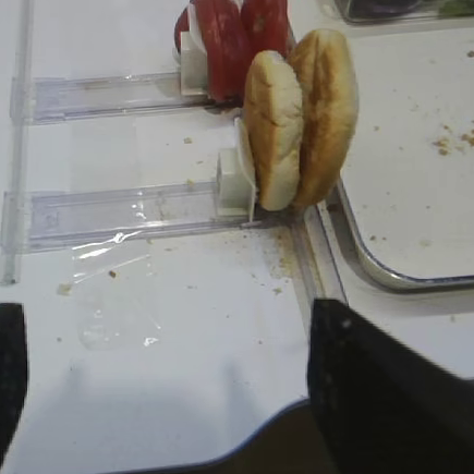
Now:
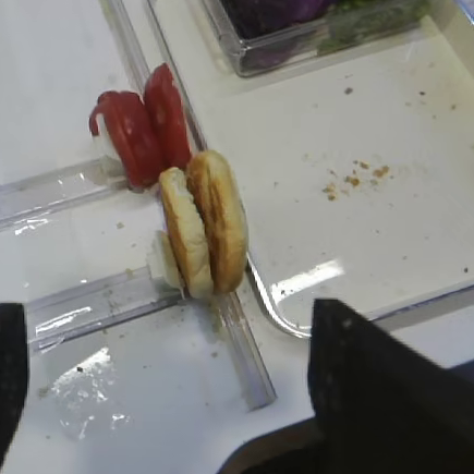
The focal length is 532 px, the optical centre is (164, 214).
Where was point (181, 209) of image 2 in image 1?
[277, 76]
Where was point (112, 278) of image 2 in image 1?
[169, 187]
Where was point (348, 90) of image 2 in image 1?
[471, 54]
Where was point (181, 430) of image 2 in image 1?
[222, 366]
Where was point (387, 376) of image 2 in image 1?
on the gripper
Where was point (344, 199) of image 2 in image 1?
[459, 157]
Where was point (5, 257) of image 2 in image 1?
[54, 148]
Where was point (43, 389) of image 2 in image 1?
[65, 286]
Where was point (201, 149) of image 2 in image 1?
hidden
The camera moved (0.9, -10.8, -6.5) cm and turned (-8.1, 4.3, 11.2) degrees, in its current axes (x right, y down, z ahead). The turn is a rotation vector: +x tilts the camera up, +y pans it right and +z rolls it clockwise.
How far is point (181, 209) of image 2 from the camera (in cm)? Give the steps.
Match in image 1: (277, 76)
Lens distortion: small
Without the rotation = (277, 76) rotated by (8.1, -4.3, -11.2) degrees = (203, -22)
Shift in y = -22 − 209 = -231 px
Pixels from centre = -22 − 214 = -236 px
Depth = (focal length × move down − pixels from centre × move ahead) / shift = (532 × (-10.8) − (-236) × (-6.5)) / (-231) = (-5745.6 − 1534) / (-231) = -7279.6 / (-231) = 31.5 cm
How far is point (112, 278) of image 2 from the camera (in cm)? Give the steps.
Match in image 1: (169, 187)
Lens distortion: small
Without the rotation = (169, 187) rotated by (8.1, -4.3, -11.2) degrees = (116, 114)
Shift in y = 114 − 278 = -164 px
Pixels from centre = 114 − 214 = -100 px
Depth = (focal length × move down − pixels from centre × move ahead) / shift = (532 × (-10.8) − (-100) × (-6.5)) / (-164) = (-5745.6 − 650) / (-164) = -6395.6 / (-164) = 39.0 cm
